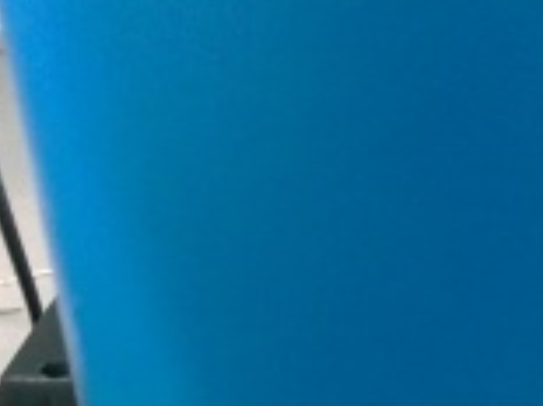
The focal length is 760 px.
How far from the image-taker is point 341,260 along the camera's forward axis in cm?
4.6

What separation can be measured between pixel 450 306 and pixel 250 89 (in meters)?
0.018

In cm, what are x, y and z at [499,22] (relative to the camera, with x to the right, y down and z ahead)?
(1.2, -0.9, 3.9)

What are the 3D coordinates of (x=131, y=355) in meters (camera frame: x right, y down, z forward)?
(-0.010, 0.010, 0.051)

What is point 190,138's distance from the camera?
43 mm

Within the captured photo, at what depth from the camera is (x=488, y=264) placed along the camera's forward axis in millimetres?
45

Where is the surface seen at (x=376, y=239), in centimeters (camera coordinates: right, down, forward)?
(0.6, 0.2, 4.5)

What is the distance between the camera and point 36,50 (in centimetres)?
4.4

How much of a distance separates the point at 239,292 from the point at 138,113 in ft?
0.041

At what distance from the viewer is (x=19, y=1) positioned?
0.141 feet

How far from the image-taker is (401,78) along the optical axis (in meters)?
0.041

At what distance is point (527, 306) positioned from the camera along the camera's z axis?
0.046m

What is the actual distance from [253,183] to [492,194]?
0.045ft

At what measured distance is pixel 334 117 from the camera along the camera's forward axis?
42mm

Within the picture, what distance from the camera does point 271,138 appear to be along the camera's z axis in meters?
0.043

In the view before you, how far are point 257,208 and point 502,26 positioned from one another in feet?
0.054
